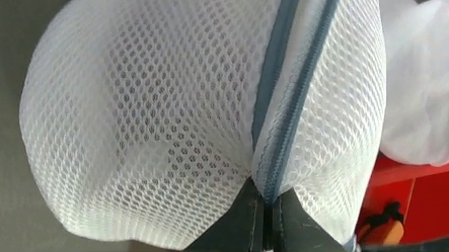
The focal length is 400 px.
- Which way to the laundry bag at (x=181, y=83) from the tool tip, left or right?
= left
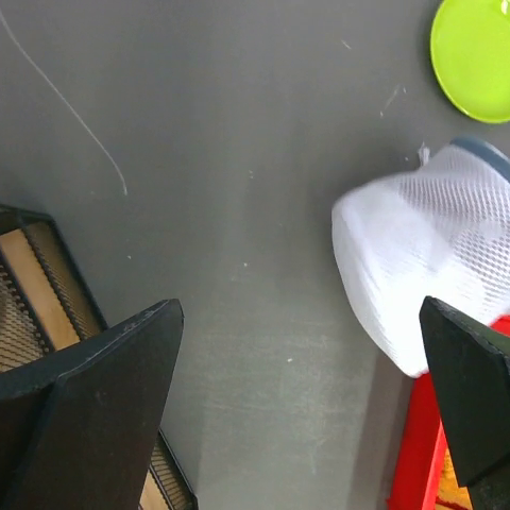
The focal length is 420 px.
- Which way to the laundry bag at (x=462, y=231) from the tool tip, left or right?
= right
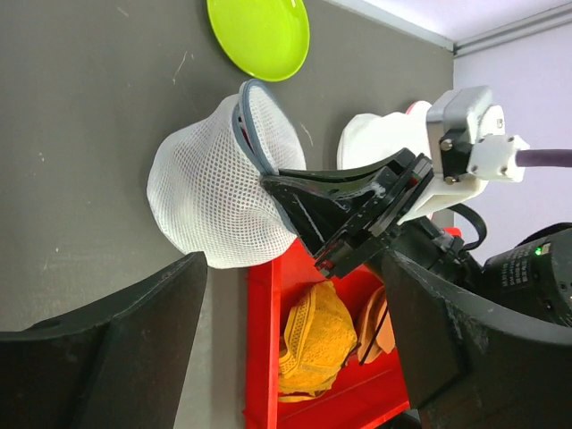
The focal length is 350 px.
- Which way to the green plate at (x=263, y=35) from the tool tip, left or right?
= left
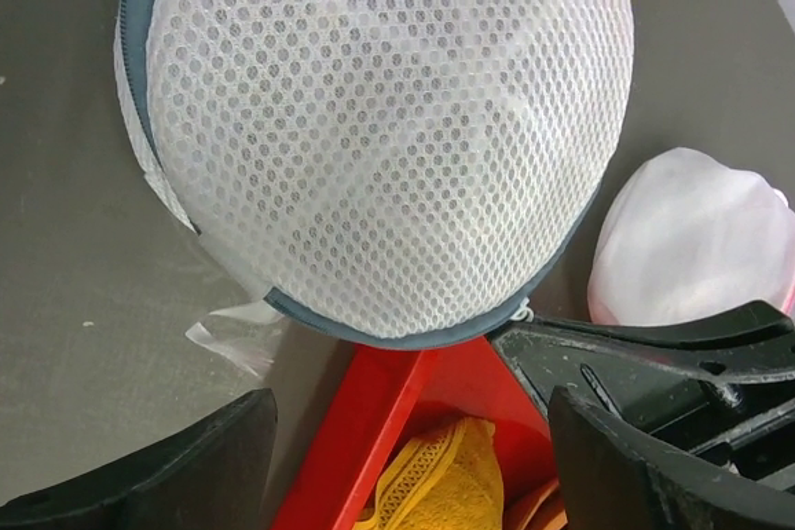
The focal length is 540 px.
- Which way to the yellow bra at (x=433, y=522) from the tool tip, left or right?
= right
